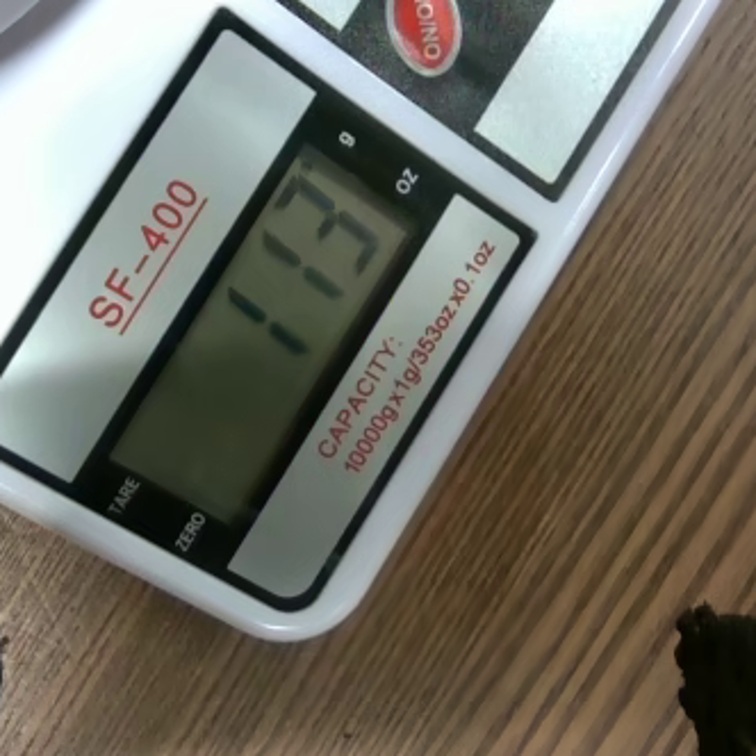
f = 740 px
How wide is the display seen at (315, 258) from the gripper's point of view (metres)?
0.019 m
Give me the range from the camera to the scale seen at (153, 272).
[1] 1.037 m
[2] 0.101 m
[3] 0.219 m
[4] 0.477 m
[2] 0.101 m
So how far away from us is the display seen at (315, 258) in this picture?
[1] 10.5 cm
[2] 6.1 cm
[1] 10.5 cm
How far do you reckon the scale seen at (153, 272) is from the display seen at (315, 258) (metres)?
0.022 m
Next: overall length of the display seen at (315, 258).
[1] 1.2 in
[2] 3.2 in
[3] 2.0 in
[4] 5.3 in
[3] 2.0 in
